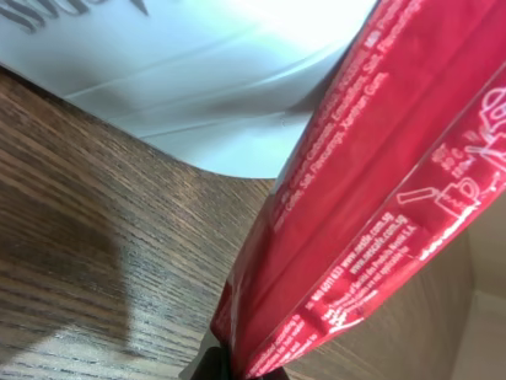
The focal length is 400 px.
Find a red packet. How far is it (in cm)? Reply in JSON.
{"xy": [470, 78], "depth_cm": 5.2}
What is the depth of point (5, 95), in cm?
7.7
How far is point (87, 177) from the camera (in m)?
0.094
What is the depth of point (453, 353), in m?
0.656
